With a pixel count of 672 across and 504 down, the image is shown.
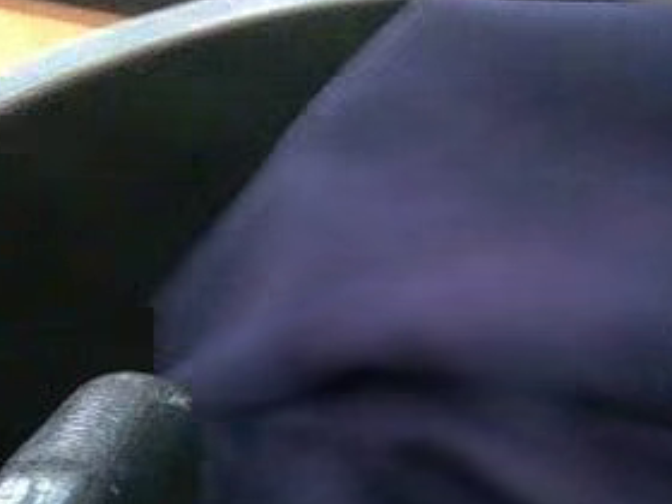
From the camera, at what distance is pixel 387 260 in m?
0.152

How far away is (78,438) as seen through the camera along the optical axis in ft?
0.262

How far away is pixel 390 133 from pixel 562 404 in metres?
0.050

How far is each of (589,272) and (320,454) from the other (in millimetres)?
58

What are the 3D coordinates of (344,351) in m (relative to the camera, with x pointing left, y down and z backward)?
(-0.001, 0.016, -0.153)

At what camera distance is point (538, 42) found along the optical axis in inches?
5.64

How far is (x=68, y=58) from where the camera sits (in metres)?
0.180

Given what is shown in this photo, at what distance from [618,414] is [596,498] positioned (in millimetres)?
15

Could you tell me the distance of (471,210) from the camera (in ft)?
0.486

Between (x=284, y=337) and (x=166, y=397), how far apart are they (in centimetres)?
6.6

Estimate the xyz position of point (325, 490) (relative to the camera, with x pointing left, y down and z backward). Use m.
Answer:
(0.002, 0.042, -0.169)

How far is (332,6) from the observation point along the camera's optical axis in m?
0.180

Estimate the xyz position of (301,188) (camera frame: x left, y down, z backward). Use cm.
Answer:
(0.5, -1.0, -16.1)

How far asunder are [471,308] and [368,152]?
30 mm

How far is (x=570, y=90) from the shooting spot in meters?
0.141

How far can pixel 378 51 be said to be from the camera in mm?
160

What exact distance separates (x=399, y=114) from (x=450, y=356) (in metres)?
0.039

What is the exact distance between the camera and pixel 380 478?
165mm
